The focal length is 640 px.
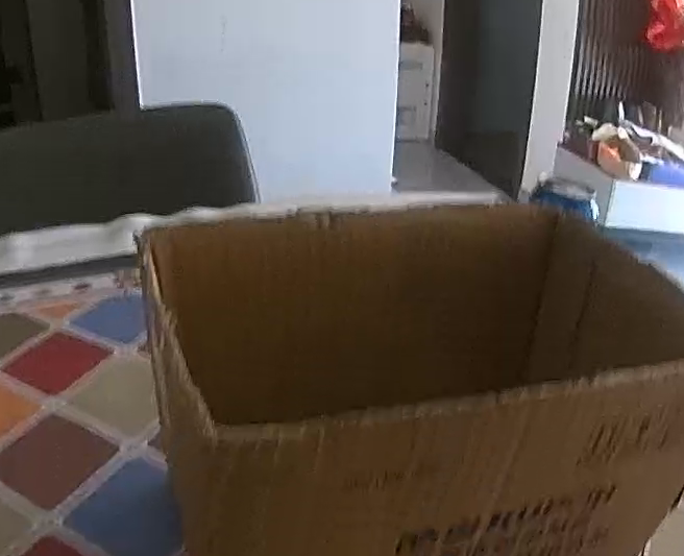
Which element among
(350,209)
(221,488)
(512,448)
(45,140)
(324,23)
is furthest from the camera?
(324,23)

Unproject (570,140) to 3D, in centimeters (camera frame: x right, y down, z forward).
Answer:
(94.1, -60.1, 249.7)

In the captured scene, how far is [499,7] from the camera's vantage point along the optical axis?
3.14 metres

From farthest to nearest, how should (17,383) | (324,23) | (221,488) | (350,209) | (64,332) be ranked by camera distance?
(324,23)
(64,332)
(17,383)
(350,209)
(221,488)

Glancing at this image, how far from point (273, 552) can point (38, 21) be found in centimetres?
154.2

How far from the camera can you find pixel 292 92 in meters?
1.44

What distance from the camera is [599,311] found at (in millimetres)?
330

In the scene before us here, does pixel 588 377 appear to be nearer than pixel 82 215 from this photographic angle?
Yes

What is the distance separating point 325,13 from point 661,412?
1.33 meters

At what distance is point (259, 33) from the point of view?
1352 mm

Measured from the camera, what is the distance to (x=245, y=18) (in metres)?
1.32

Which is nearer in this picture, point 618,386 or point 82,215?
point 618,386

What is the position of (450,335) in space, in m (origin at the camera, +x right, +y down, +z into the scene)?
(0.062, 0.031, 0.360)

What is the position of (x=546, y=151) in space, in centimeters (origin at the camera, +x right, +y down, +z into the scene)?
(91.0, -59.1, 273.0)

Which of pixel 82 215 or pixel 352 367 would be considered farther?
pixel 82 215

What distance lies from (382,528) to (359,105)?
4.612ft

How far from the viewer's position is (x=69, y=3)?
4.313 feet

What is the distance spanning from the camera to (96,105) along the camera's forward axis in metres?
1.41

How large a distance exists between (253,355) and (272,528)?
14.7 centimetres

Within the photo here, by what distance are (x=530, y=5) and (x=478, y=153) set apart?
91.9 cm

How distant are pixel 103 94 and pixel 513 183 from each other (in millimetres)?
2199

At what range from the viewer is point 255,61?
137.7cm

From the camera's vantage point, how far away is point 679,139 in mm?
2490
